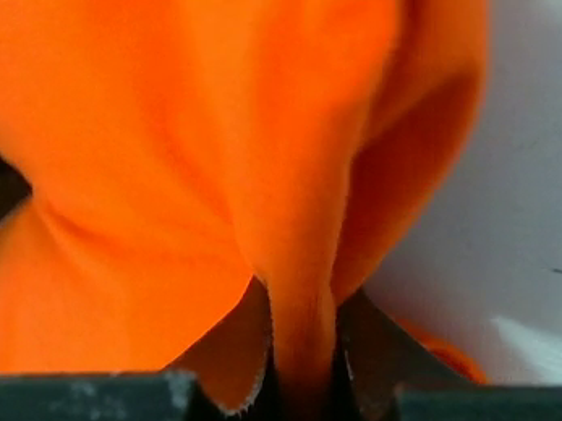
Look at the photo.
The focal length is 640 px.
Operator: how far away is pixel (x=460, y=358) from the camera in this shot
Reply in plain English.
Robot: The distance from the camera to pixel (x=460, y=358) is 6.0 inches.
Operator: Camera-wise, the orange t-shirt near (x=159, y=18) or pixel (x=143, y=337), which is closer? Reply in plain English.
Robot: Weighing the orange t-shirt near (x=159, y=18) against pixel (x=143, y=337) for camera distance, the nearer is the orange t-shirt near (x=159, y=18).
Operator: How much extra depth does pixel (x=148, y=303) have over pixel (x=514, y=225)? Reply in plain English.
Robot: Seen from the camera, pixel (x=148, y=303) lies further off than pixel (x=514, y=225) by about 1.7 inches.
